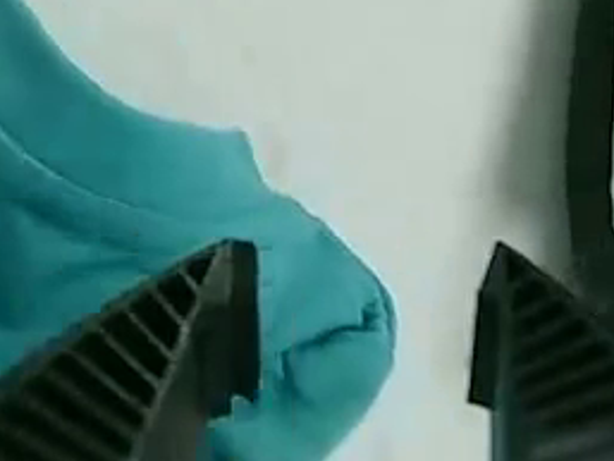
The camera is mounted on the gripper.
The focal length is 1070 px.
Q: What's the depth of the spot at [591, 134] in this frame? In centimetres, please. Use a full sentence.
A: The depth of the spot at [591, 134] is 26.1 centimetres.
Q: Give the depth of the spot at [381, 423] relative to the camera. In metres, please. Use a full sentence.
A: From the lens, the spot at [381, 423] is about 0.240 metres away.
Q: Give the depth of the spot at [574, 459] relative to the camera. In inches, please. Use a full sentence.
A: Relative to the camera, the spot at [574, 459] sits at a depth of 3.8 inches.
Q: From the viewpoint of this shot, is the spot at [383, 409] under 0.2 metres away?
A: No
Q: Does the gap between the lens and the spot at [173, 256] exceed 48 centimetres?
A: No
